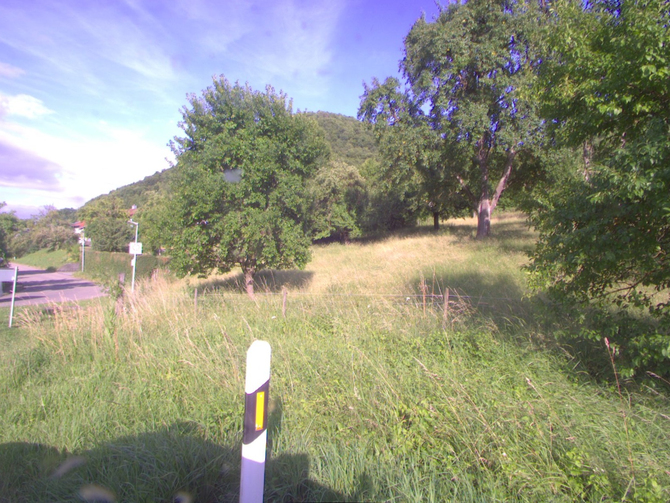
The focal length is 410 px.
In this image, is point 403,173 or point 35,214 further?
point 35,214

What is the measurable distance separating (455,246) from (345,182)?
14730mm

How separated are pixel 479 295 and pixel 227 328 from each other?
6.74 metres

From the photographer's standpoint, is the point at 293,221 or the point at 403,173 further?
the point at 403,173

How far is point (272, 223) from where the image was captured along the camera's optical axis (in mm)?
13349

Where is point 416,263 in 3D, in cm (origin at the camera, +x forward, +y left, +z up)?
(2062, -410, -59)

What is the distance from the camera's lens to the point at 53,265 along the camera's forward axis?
5294cm

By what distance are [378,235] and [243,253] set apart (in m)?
28.2

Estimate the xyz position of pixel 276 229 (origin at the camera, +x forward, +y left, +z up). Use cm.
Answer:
(1469, 211, 74)

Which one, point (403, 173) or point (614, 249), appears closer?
point (614, 249)

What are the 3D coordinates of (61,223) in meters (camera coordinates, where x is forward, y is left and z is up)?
(71.18, 47.50, 4.65)

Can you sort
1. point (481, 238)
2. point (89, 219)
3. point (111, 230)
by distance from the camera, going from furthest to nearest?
point (89, 219)
point (111, 230)
point (481, 238)

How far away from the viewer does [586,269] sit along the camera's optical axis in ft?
16.1

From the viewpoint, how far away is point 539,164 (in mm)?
28601

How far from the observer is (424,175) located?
96.4 ft

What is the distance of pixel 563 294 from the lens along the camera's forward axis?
5.22 meters

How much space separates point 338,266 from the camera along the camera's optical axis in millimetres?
25139

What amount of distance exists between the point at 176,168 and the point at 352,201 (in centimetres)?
2376

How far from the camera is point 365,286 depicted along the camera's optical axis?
15.9 m

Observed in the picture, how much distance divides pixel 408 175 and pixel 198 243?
1954 centimetres

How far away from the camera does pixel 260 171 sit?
48.3 feet

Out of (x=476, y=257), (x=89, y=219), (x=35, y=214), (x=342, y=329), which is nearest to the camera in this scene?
(x=342, y=329)

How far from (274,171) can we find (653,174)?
1106cm
